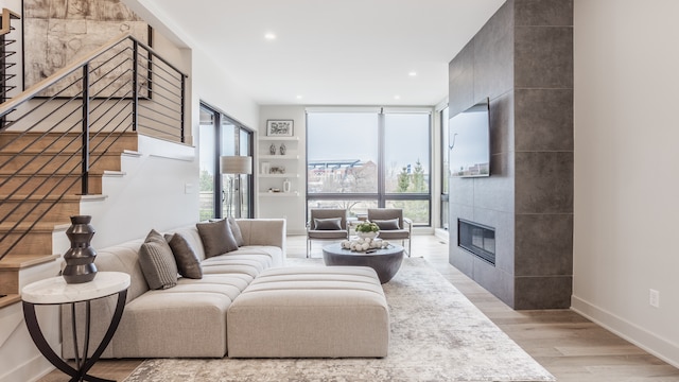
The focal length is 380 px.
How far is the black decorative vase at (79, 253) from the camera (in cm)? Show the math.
Opposite edges: (79, 215), (79, 283)
True span: about 37.4 cm
Span in pixels = 283 - 215 = 68 px
Depth = focal length * true span / span in pixels = 380 * 37.4 / 68 = 209.0 cm
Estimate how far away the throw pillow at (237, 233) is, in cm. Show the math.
Opposite edges: (231, 216), (241, 246)
True span: about 37.7 cm
Span in pixels = sqrt((241 - 231)^2 + (246 - 216)^2) = 32 px
Depth = focal length * true span / span in pixels = 380 * 37.7 / 32 = 447.7 cm
